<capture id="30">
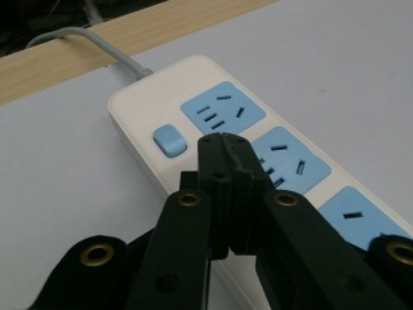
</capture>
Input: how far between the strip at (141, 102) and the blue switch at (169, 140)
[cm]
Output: 3.3 cm
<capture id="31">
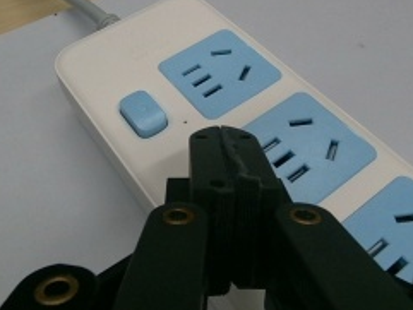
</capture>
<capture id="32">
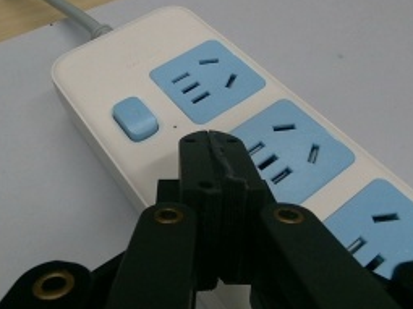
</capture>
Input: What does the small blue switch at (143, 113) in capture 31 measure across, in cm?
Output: 1.2 cm
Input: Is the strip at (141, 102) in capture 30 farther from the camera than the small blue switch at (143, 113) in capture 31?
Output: Yes
